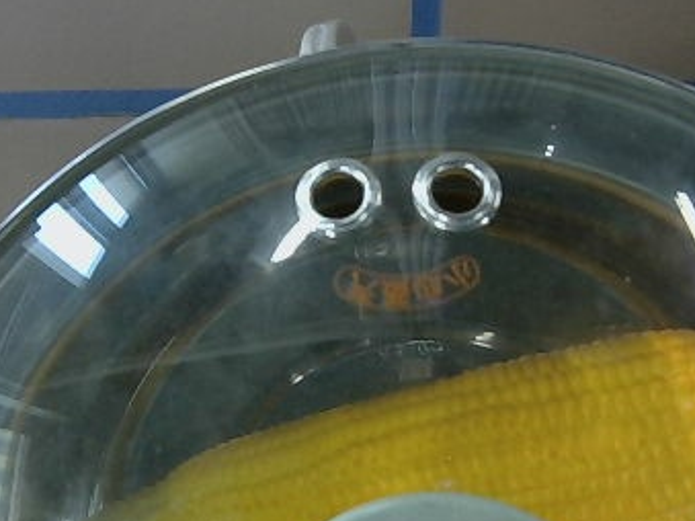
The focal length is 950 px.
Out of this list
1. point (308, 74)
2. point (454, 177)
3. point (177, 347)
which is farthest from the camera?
point (177, 347)

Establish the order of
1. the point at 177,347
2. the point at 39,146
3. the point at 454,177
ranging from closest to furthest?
the point at 454,177
the point at 177,347
the point at 39,146

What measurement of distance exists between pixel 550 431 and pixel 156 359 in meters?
0.10

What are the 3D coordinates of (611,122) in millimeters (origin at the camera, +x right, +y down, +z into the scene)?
(57, -30, 203)

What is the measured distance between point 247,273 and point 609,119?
0.10m

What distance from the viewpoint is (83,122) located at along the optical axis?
334 millimetres

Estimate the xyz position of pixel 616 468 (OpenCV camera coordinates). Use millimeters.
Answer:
(63, 49, 219)

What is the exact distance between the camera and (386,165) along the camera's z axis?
22.4 centimetres

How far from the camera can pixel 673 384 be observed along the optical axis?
0.22 metres

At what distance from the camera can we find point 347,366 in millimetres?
274

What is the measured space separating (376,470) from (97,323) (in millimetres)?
75

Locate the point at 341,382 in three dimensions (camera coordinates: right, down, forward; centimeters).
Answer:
(-0.2, 3.6, 27.5)

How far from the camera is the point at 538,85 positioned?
202mm

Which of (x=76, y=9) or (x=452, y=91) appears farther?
(x=76, y=9)

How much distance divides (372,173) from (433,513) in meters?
0.10

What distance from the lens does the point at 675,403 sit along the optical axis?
22.0 cm

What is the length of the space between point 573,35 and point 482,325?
0.381 feet

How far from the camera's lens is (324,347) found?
10.68 inches

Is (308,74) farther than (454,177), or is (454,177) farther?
(454,177)

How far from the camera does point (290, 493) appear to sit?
230 millimetres

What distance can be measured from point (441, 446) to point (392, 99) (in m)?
0.08

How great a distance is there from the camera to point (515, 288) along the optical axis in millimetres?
257

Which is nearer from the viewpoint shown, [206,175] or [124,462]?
[206,175]
